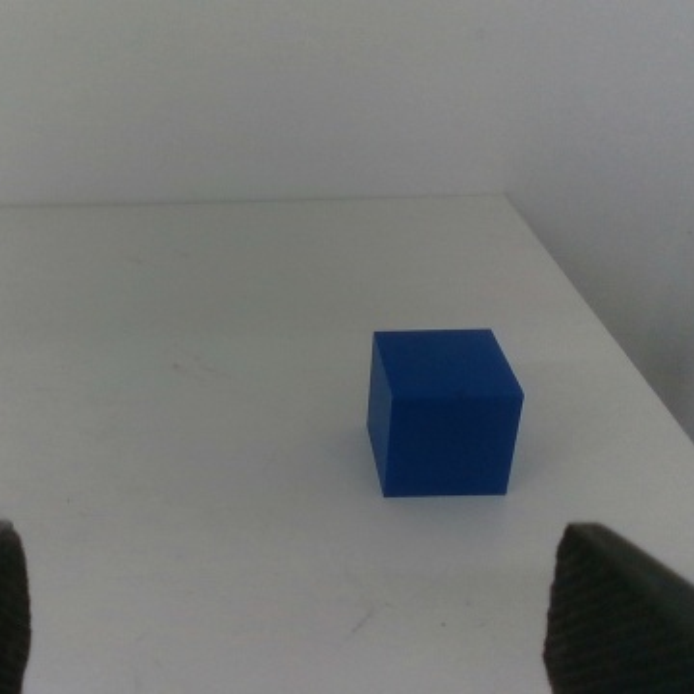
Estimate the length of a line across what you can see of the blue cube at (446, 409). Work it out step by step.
Actual size ≈ 6.9 cm
Edges: (446, 330), (446, 494)
Size in pixels = 494 − 330 = 164 px
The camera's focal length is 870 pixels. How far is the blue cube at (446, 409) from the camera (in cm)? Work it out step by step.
Distance from the camera = focal length × actual size ÷ size in pixels = 870 × 6.9 ÷ 164 = 36.6 cm
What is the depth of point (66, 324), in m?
0.488
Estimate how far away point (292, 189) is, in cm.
63.7
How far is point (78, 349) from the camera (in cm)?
46.4
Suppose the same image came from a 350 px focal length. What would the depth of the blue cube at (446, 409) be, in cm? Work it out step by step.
Distance from the camera = focal length × actual size ÷ size in pixels = 350 × 6.9 ÷ 164 = 14.7 cm
